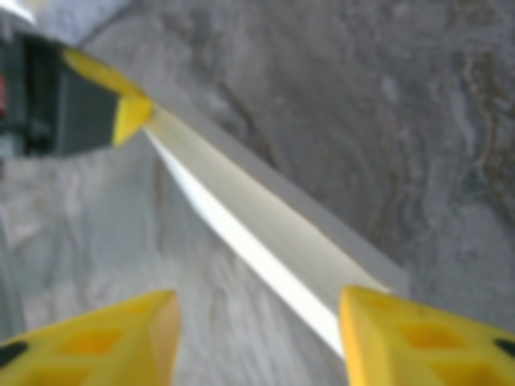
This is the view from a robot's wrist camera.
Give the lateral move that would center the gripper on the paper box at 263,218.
Right: 0.004 m.

